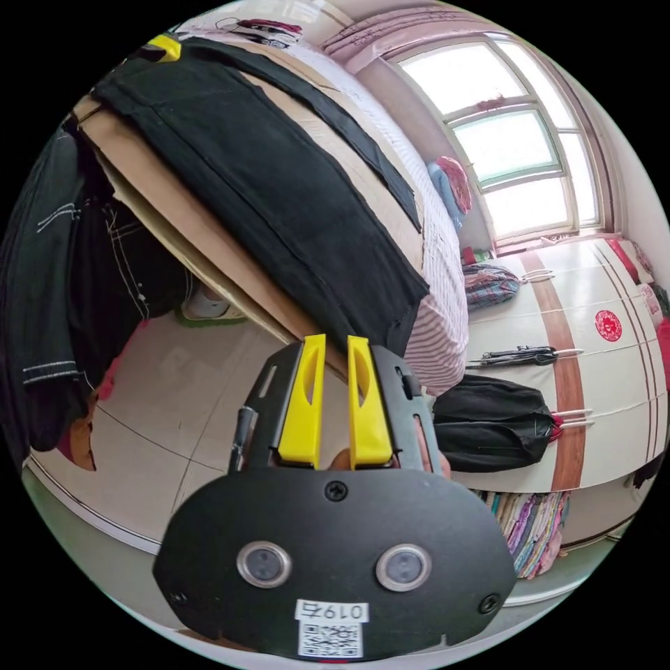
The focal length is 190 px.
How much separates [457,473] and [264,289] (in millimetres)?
2174

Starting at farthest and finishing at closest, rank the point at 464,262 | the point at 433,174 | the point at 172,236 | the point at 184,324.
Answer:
the point at 464,262 > the point at 433,174 > the point at 184,324 > the point at 172,236

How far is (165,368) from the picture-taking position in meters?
0.75

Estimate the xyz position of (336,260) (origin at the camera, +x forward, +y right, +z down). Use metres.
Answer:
(0.312, 0.004, -0.133)

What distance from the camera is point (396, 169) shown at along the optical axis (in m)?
0.74

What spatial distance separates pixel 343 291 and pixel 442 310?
2.523ft

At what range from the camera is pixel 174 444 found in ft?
2.33

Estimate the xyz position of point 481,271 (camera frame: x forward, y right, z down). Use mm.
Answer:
(2333, 2187, -1017)

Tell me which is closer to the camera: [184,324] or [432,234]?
[184,324]

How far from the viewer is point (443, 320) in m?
0.88

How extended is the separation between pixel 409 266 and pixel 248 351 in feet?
3.13

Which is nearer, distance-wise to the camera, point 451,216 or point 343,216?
point 343,216

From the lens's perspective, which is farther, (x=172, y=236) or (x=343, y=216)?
(x=343, y=216)

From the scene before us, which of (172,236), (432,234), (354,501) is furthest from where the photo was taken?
(432,234)

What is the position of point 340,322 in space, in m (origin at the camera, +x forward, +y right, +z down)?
(0.300, 0.010, -0.027)

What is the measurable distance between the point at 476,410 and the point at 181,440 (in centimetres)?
242.1

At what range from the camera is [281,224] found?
23.9 cm

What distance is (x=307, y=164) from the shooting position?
0.890ft

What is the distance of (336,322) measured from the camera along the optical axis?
0.29 m

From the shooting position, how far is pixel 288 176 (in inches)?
9.60

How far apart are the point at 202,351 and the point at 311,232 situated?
0.94 meters

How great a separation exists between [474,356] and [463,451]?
4.227 feet

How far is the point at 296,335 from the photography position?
253 millimetres
